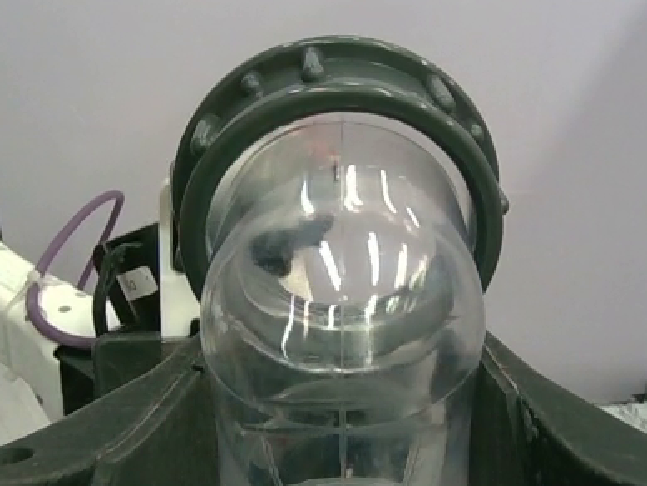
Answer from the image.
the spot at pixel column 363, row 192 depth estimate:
10.4 cm
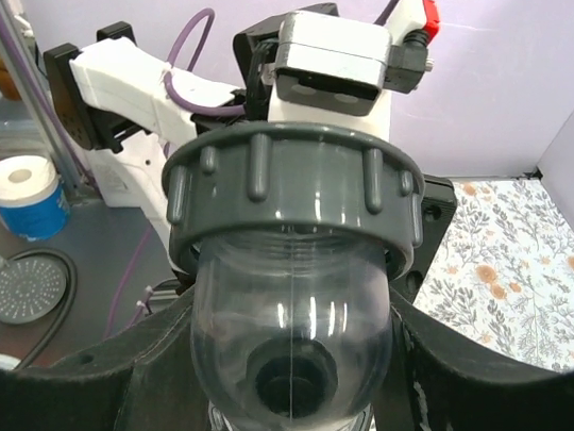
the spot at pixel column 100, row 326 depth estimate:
9.5 cm
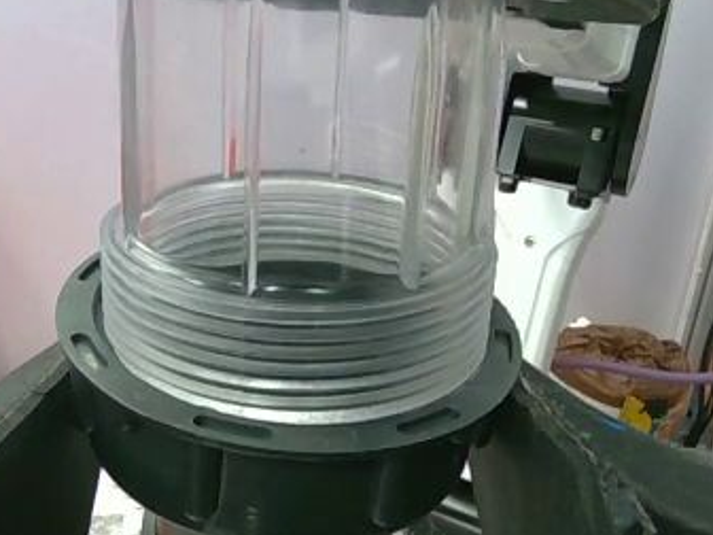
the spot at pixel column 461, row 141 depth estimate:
10.4 cm
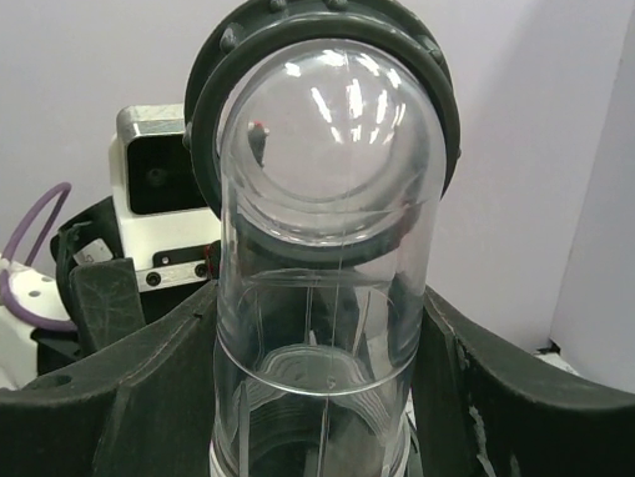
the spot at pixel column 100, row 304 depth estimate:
17.0 cm
